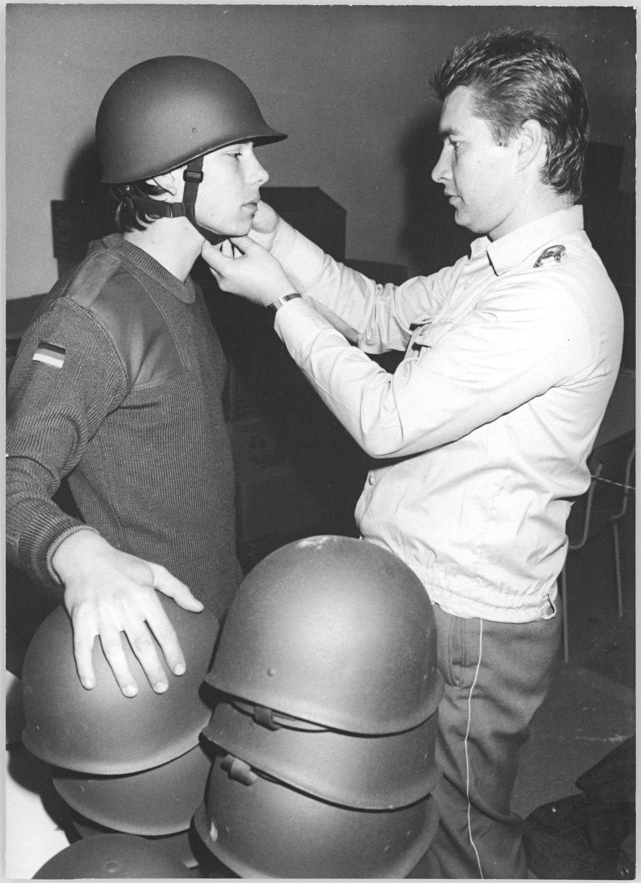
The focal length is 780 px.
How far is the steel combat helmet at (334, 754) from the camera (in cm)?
95.8
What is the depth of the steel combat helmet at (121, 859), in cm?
98.3
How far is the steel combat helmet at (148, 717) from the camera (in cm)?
103.9
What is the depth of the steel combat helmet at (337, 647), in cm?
98.6
